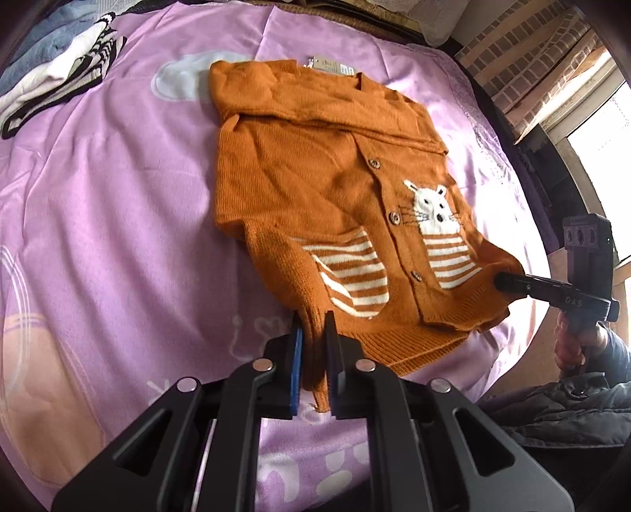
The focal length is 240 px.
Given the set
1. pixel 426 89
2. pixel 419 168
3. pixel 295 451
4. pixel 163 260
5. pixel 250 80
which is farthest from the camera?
pixel 426 89

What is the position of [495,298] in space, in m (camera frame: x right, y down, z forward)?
(0.183, 0.040, 0.190)

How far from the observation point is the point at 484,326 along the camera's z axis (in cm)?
19.7

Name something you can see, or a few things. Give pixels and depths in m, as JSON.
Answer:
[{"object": "purple bedsheet", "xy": [118, 236], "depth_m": 0.136}, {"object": "orange knit cardigan", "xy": [316, 177], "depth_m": 0.208}]

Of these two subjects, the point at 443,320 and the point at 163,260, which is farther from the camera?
the point at 443,320

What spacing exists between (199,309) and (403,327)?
5.93 inches

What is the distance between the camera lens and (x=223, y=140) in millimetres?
178

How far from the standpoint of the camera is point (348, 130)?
0.801 ft

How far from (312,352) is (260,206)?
0.376 ft

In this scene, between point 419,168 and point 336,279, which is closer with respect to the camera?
point 336,279

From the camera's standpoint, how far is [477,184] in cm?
31.9

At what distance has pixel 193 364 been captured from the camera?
12.8cm

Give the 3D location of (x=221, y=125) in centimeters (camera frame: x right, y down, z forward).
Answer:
(-8.5, -12.6, 19.1)

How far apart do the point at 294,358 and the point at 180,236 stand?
0.406ft

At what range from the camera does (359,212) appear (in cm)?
21.0

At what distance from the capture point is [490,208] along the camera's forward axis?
313mm

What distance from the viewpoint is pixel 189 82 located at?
8.19 inches

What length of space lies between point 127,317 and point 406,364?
7.76 inches
